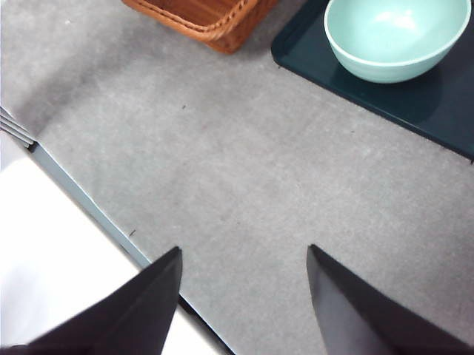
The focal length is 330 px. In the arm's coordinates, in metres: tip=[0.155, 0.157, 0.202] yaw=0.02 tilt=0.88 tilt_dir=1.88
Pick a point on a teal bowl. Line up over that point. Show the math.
Teal bowl: at (387, 41)
Where the gripper would land: (313, 306)
Error right in the image ≈ 0.101 m
Error up in the image ≈ 0.260 m
Image right, in the arm's axes = (cos(yaw), sin(yaw)) = (cos(0.02), sin(0.02)) = (1.000, 0.020)
Image up, in the arm's axes = (-sin(yaw), cos(yaw)) = (-0.020, 1.000)
Move = error right × image right + error up × image up = 0.101 × (1.000, 0.020) + 0.260 × (-0.020, 1.000) = (0.096, 0.262) m
Goal = tip + move = (0.155, 0.157) + (0.096, 0.262) = (0.251, 0.419) m
Length of the move = √(0.096² + 0.262²) = 0.279 m
Lined up to begin with (within 0.02 m)? 0.279 ≥ 0.02, so no
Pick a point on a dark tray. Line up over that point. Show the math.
Dark tray: at (432, 105)
Where the gripper would land: (313, 306)
Error right in the image ≈ 0.127 m
Error up in the image ≈ 0.175 m
Image right, in the arm's axes = (cos(yaw), sin(yaw)) = (cos(0.02), sin(0.02)) = (1.000, 0.020)
Image up, in the arm's axes = (-sin(yaw), cos(yaw)) = (-0.020, 1.000)
Move = error right × image right + error up × image up = 0.127 × (1.000, 0.020) + 0.175 × (-0.020, 1.000) = (0.123, 0.178) m
Goal = tip + move = (0.155, 0.157) + (0.123, 0.178) = (0.278, 0.335) m
Length of the move = √(0.123² + 0.178²) = 0.216 m
Lined up to begin with (within 0.02 m)? 0.216 ≥ 0.02, so no
